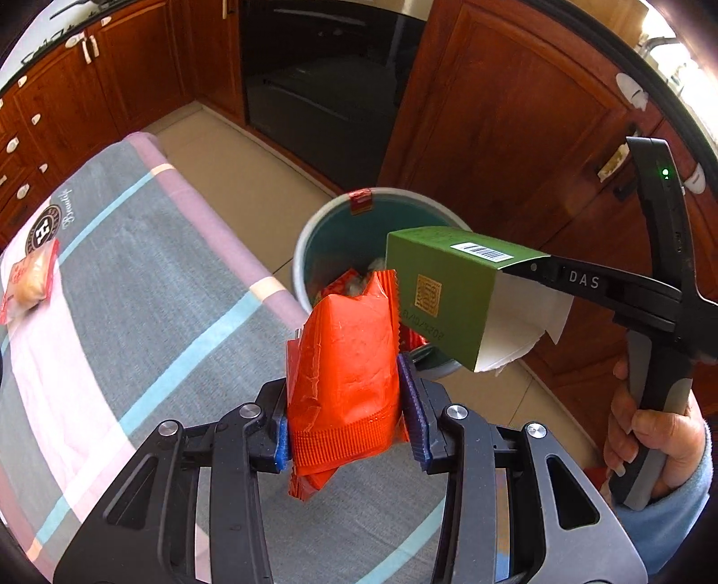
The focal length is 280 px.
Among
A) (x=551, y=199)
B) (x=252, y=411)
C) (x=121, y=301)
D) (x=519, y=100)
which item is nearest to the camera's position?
(x=252, y=411)

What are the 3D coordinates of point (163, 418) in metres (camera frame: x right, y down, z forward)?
(-0.133, 0.089, 0.147)

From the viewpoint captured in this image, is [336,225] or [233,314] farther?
[336,225]

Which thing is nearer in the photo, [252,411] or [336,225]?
[252,411]

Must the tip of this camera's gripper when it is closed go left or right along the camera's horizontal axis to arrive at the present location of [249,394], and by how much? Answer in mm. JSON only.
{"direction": "left", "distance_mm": 67}

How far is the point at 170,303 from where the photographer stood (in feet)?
0.596

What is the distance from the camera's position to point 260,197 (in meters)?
0.837

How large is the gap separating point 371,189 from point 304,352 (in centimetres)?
28.6

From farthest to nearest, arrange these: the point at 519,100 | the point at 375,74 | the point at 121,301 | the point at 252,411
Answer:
the point at 375,74
the point at 519,100
the point at 121,301
the point at 252,411

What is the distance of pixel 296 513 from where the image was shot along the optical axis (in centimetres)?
13.6

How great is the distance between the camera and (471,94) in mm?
325

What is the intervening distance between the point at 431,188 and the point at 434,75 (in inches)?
9.51

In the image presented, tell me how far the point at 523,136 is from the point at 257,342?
0.448 m

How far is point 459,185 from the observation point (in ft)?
1.556

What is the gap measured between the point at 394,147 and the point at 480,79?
24.7cm

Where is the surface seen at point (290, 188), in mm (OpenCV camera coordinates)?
(-203, -345, 865)

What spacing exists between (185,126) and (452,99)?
3.997 ft

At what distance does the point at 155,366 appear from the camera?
161 millimetres

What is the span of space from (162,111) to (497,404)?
175.6cm

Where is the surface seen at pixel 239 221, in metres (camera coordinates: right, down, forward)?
(-0.349, -0.220, 0.793)

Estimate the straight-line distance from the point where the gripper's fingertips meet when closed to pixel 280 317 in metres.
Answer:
0.080

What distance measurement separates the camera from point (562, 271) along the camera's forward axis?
0.107 metres

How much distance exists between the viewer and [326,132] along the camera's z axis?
62.8 centimetres

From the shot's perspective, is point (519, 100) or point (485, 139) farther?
point (485, 139)

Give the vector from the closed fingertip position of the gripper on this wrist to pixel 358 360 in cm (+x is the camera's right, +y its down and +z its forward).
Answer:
(0.2, -1.3, -4.5)

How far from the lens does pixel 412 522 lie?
141 millimetres

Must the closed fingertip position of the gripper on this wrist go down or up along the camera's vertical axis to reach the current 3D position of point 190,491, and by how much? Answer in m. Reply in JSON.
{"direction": "down", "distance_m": 0.022}
